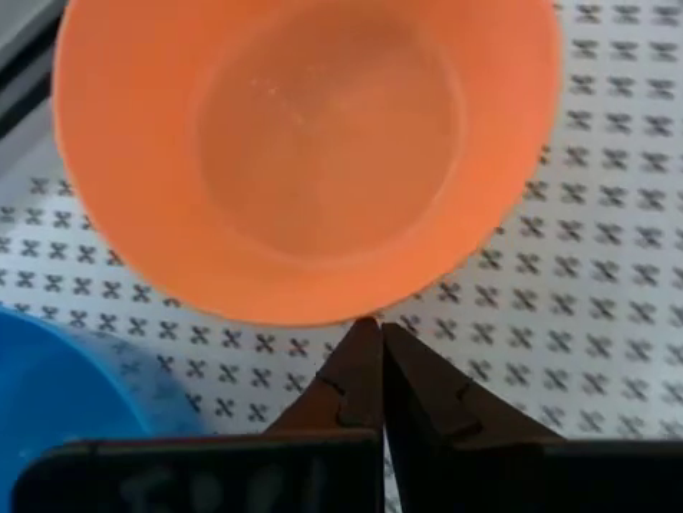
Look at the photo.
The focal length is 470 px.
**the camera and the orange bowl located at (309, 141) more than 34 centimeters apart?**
no

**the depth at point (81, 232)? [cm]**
about 16.2 centimeters

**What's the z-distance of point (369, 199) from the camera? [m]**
about 0.143 meters

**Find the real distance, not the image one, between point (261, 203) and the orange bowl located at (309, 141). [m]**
about 0.024 meters

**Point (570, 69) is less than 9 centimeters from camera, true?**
no

